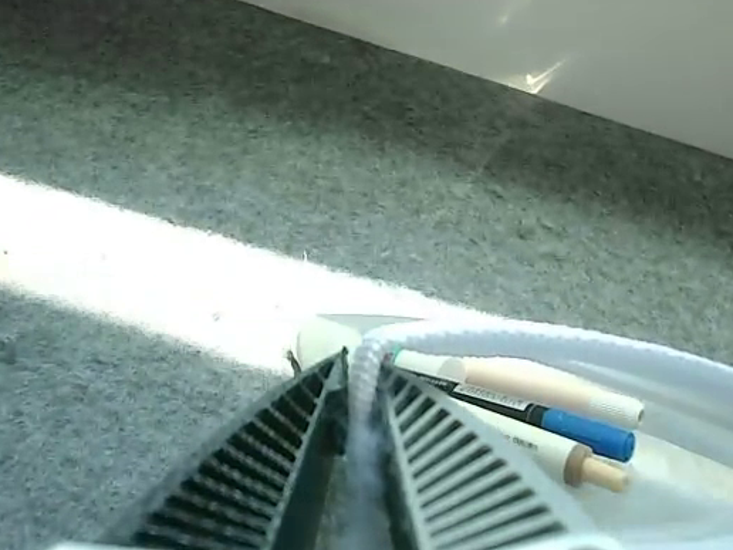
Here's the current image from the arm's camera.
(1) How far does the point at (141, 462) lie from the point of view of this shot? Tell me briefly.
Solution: Relative to the camera, the point at (141, 462) sits at a depth of 27.3 centimeters.
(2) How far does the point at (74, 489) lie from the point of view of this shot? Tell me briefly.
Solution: Relative to the camera, the point at (74, 489) sits at a depth of 25.9 centimeters.
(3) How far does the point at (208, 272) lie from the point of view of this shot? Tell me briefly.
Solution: Relative to the camera, the point at (208, 272) sits at a depth of 34.2 centimeters.
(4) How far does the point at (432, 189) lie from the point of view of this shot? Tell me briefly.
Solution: Relative to the camera, the point at (432, 189) sits at a depth of 43.8 centimeters.
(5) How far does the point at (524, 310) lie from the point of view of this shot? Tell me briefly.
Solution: Relative to the camera, the point at (524, 310) sits at a depth of 39.3 centimeters.
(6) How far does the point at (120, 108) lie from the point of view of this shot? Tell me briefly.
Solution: Relative to the camera, the point at (120, 108) sits at a depth of 40.0 centimeters.
